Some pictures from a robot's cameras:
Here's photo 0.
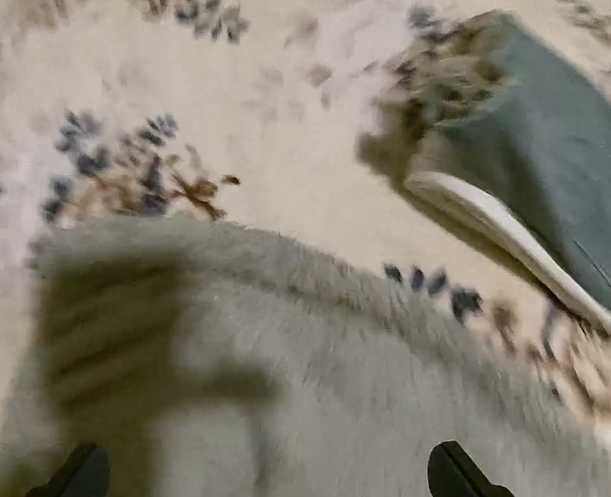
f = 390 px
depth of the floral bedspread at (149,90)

About 35.4 cm.

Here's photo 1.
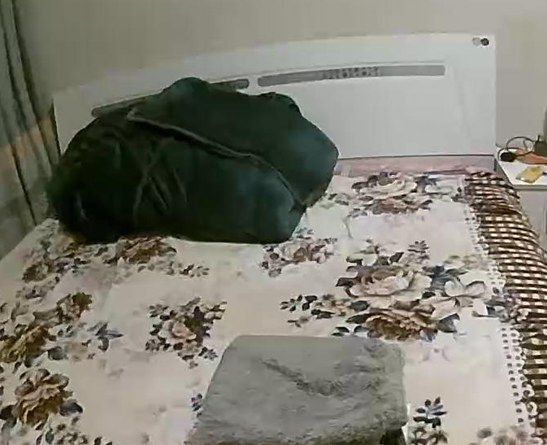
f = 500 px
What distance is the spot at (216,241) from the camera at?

156.4 cm or so.

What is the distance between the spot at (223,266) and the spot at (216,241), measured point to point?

roughly 15.7 cm

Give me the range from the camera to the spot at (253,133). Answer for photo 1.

172.0 cm or so.

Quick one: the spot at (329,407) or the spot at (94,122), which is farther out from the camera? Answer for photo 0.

The spot at (94,122) is the more distant one.

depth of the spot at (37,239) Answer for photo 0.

I'd estimate 33.3 cm.

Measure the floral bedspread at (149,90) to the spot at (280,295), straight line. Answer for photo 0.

I'd say 24.9 cm.

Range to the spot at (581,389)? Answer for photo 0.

I'd estimate 30.6 cm.

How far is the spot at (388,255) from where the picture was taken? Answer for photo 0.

The spot at (388,255) sits about 32.7 cm away.

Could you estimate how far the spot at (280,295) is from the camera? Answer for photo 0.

31.4 cm.

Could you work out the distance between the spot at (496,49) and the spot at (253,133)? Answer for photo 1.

105.0 cm

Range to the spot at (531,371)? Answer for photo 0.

Close to 30.9 cm.

